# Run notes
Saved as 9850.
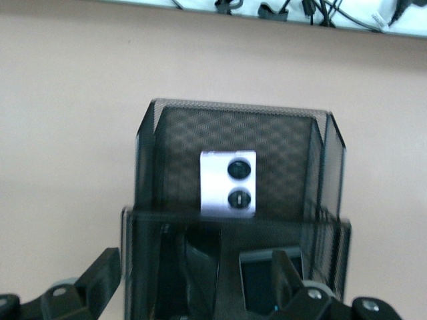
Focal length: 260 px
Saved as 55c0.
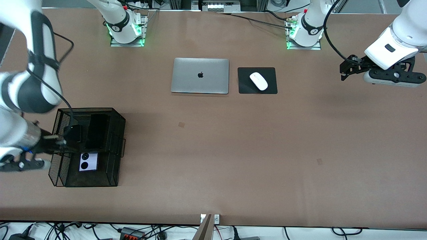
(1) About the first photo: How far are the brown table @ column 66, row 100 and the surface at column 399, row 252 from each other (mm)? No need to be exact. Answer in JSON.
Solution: {"estimate_mm": 622}
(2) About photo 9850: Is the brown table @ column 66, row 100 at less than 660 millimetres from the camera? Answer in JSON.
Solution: {"estimate": true}
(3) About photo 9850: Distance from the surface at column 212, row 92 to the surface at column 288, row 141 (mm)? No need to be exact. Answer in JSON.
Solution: {"estimate_mm": 147}
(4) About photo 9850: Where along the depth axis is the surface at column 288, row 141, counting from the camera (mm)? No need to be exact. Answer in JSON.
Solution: {"estimate_mm": 425}
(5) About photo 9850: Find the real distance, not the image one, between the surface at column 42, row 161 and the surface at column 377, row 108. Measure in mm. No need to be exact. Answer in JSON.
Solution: {"estimate_mm": 563}
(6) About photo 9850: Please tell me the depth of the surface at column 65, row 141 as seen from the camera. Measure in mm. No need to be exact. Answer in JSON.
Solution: {"estimate_mm": 423}
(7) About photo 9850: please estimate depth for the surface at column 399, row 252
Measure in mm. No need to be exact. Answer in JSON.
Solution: {"estimate_mm": 446}
